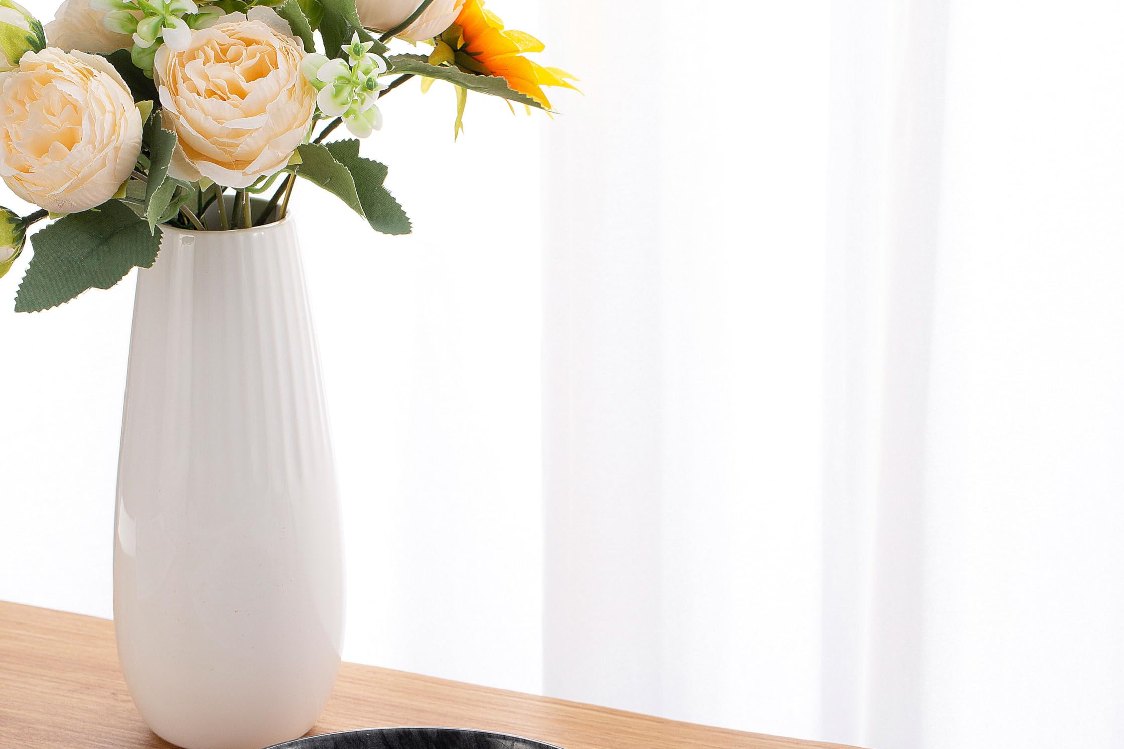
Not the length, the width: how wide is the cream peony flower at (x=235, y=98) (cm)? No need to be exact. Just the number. 6
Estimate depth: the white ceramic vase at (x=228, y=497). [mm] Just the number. 894
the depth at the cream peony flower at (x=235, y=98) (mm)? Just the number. 794
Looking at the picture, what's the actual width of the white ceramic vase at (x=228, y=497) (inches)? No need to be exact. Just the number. 3
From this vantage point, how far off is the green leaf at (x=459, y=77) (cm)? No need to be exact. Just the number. 86
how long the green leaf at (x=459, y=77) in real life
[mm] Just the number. 60
